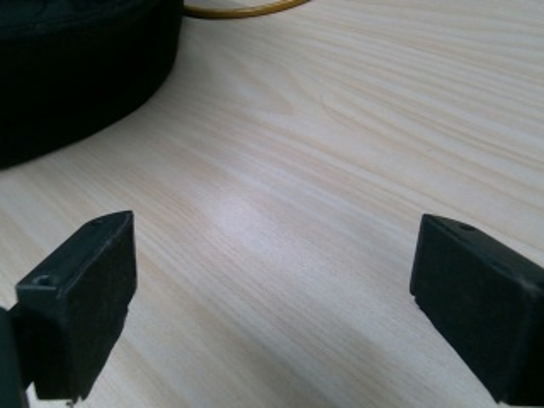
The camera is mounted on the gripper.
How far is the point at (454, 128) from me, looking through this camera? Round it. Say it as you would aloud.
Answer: Seven inches
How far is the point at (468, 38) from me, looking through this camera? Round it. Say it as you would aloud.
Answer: Nine inches
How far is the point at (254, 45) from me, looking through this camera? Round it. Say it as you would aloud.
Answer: Nine inches
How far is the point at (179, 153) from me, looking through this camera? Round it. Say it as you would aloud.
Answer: Seven inches
